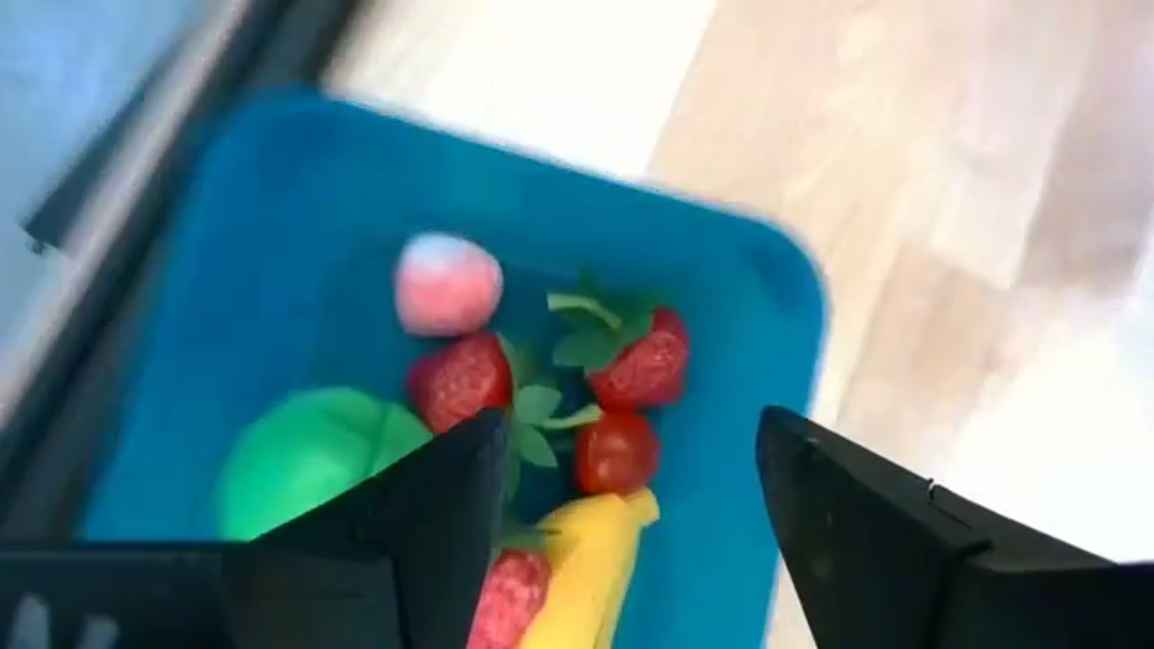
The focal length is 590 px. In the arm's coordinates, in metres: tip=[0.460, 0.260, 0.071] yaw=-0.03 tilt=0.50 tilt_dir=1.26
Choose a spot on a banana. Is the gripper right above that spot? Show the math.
Banana: pixel (586, 552)
Going straight down, the gripper lands at: (596, 425)
Error right in the picture ~ -0.004 m
Error up in the picture ~ -0.030 m
Picture right, in the arm's axes = (cos(yaw), sin(yaw)) = (cos(-0.03), sin(-0.03)) = (1.000, -0.030)
Picture up, in the arm's axes = (-sin(yaw), cos(yaw)) = (0.030, 1.000)
Move = error right * picture right + error up * picture up = -0.004 * (1.000, -0.030) + (-0.030) * (0.030, 1.000) = (-0.005, -0.030) m
New position = tip + move = (0.460, 0.260) + (-0.005, -0.030) = (0.455, 0.230) m
Distance to move = sqrt((-0.005)**2 + (-0.030)**2) = 0.030 m
Lined up (within 0.02 m)? 0.030 >= 0.02, so no
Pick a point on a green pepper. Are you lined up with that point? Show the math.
Green pepper: pixel (318, 458)
Going straight down, the gripper lands at: (596, 425)
Error right in the picture ~ -0.064 m
Error up in the picture ~ -0.006 m
Picture right, in the arm's axes = (cos(yaw), sin(yaw)) = (cos(-0.03), sin(-0.03)) = (1.000, -0.030)
Picture up, in the arm's axes = (-sin(yaw), cos(yaw)) = (0.030, 1.000)
Move = error right * picture right + error up * picture up = -0.064 * (1.000, -0.030) + (-0.006) * (0.030, 1.000) = (-0.064, -0.004) m
New position = tip + move = (0.460, 0.260) + (-0.064, -0.004) = (0.396, 0.256) m
Distance to move = sqrt((-0.064)**2 + (-0.004)**2) = 0.064 m
Lined up (within 0.02 m)? 0.064 >= 0.02, so no
